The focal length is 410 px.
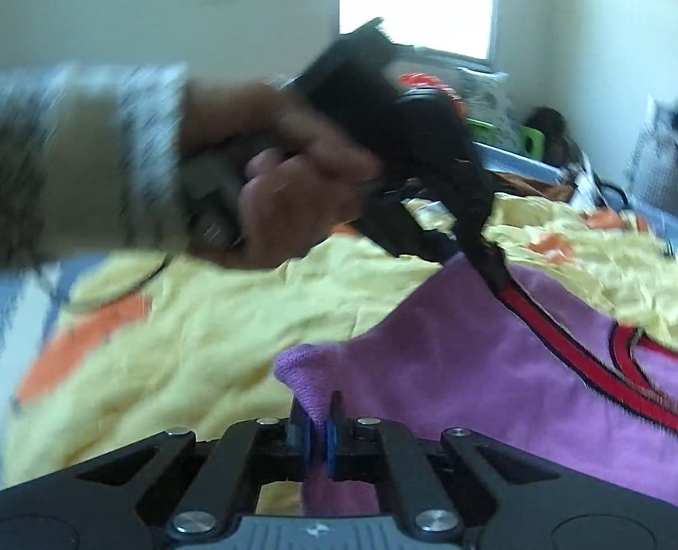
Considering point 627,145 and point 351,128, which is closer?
point 351,128

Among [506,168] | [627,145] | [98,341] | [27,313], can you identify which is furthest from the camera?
[627,145]

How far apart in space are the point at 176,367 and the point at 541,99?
3085 mm

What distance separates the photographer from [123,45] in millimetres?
1501

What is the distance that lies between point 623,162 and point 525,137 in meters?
0.688

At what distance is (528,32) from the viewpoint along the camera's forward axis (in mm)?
2298

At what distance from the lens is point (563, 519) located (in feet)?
0.165

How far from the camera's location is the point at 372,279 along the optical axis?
382 mm

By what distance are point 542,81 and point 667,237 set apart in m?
2.290

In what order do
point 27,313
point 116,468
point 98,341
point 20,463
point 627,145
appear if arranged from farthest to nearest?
point 627,145 → point 27,313 → point 98,341 → point 20,463 → point 116,468

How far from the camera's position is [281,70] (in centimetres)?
185.7

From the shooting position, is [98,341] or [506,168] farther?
[506,168]

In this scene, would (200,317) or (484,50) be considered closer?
(200,317)

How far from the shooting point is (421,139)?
0.218m

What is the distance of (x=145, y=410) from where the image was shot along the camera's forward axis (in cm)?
21.8

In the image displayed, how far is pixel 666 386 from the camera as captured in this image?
251 mm

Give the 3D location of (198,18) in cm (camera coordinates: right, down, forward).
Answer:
(-63.8, -122.2, 159.3)

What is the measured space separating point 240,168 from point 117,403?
16.8 centimetres

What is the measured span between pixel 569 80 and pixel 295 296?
297.4 centimetres

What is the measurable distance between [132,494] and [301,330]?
251 millimetres

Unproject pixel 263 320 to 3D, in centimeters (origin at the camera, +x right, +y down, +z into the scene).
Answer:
(-5.8, 3.5, 31.3)

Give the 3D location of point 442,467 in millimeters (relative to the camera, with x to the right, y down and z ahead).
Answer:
(23, 41, 81)

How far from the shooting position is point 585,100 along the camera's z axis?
2.288m
